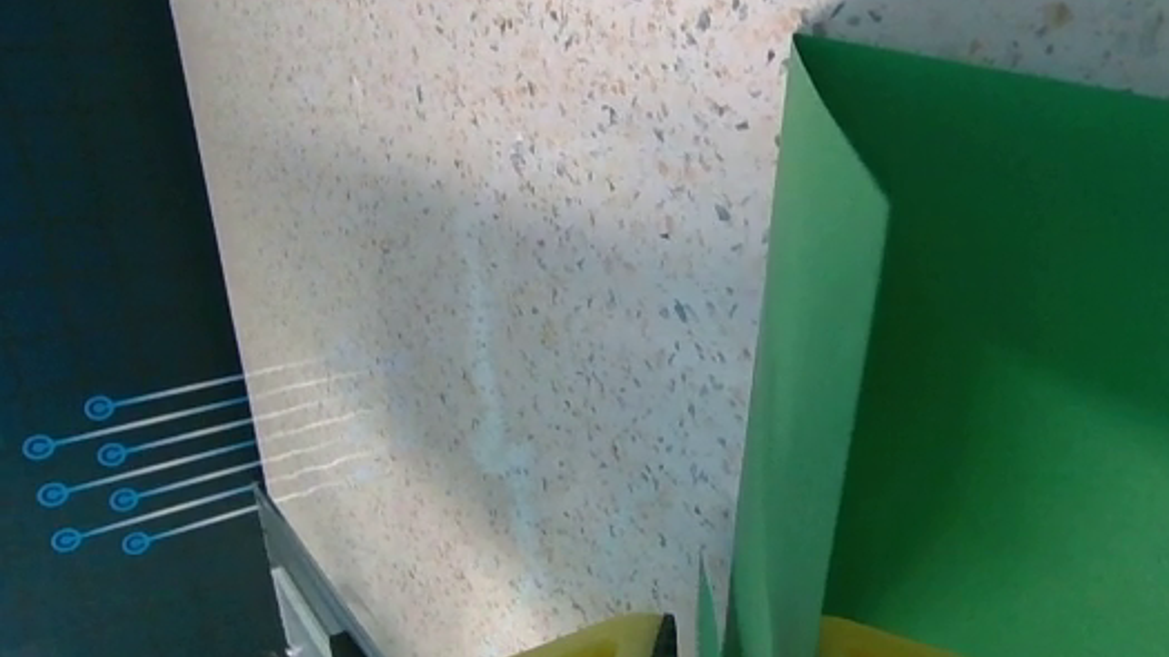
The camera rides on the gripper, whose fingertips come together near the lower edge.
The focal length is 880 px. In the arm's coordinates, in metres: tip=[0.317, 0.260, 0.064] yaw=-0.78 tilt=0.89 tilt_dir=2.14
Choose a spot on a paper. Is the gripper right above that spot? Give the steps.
Paper: at (1069, 459)
Going straight down, the gripper lands at: (1005, 505)
Error right in the image ≈ 0.008 m
Error up in the image ≈ 0.009 m
Image right, in the arm's axes = (cos(yaw), sin(yaw)) = (cos(-0.78), sin(-0.78)) = (0.711, -0.703)
Image up, in the arm's axes = (-sin(yaw), cos(yaw)) = (0.703, 0.711)
Move = error right × image right + error up × image up = 0.008 × (0.711, -0.703) + 0.009 × (0.703, 0.711) = (0.012, 0.001) m
New position = tip + move = (0.317, 0.260) + (0.012, 0.001) = (0.329, 0.261) m
Distance to move = √(0.012² + 0.001²) = 0.012 m
Lined up (within 0.02 m)? 0.012 < 0.02, so yes
